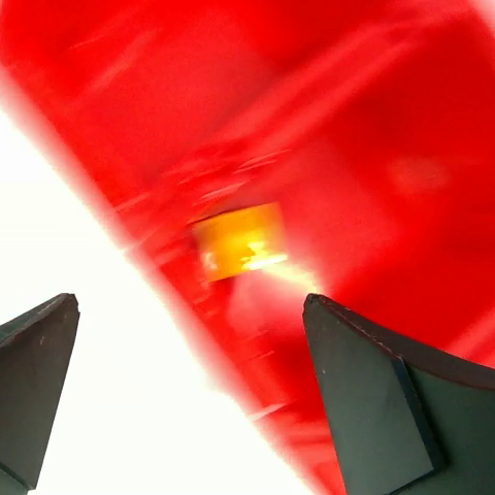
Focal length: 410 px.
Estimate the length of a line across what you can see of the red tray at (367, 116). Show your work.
Actual span ≈ 16.1 cm
Edge pixels: (155, 264), (484, 25)
Span in the image = √((484 - 155)² + (264 - 25)²) = 407 px
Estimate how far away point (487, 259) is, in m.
0.19
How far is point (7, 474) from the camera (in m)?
0.10
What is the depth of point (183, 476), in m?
0.23
